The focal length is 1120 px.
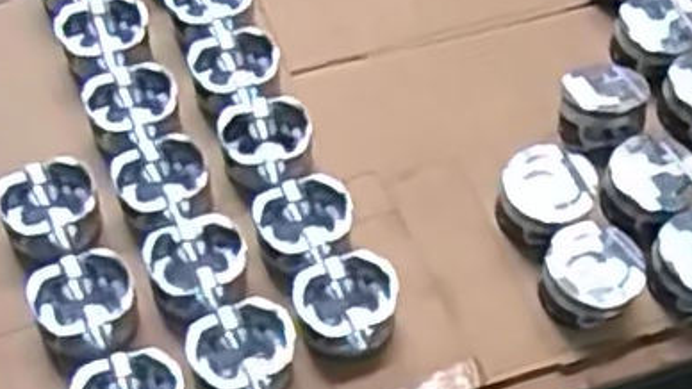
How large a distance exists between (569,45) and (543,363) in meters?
0.387

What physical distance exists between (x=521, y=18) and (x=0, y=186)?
0.576 metres

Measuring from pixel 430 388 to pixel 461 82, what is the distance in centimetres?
36.1

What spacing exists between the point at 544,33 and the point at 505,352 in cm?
39.6

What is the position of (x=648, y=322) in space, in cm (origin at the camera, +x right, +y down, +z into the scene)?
(27.1, 11.4, 99.5)

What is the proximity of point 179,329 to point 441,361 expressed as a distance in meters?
0.227

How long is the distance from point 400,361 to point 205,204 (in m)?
0.227

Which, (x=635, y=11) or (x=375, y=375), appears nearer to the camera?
(x=375, y=375)

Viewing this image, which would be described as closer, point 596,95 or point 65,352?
point 65,352

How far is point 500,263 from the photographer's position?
1028mm

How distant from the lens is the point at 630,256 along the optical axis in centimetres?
97.8

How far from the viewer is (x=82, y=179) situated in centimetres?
101.3

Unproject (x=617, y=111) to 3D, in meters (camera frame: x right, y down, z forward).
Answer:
(0.264, -0.081, 1.083)

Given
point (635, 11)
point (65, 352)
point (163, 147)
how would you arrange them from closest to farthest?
point (65, 352) < point (163, 147) < point (635, 11)

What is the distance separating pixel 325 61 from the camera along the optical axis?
1184 millimetres

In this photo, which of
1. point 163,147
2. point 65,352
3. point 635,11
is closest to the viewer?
point 65,352

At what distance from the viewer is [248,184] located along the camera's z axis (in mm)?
1032

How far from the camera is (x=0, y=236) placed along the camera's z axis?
99.5 cm

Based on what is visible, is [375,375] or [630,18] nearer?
[375,375]

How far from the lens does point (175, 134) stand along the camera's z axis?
1.043 meters

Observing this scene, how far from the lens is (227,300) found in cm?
94.7

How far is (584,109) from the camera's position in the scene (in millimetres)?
1086

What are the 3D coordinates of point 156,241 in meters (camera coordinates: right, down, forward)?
(-0.165, 0.041, 0.972)
